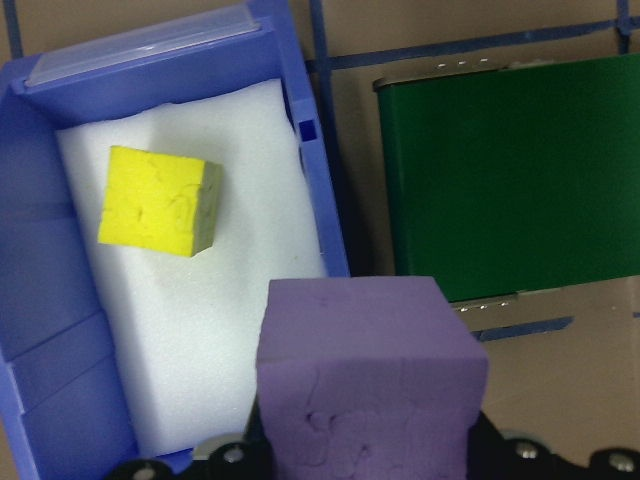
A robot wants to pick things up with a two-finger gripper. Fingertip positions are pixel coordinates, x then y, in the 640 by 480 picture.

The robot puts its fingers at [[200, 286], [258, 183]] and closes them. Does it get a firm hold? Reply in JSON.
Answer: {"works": false, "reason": "slips"}

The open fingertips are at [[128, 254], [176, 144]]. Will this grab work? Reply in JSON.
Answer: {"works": true}

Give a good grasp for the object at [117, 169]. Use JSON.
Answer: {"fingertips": [[155, 254], [176, 148]]}

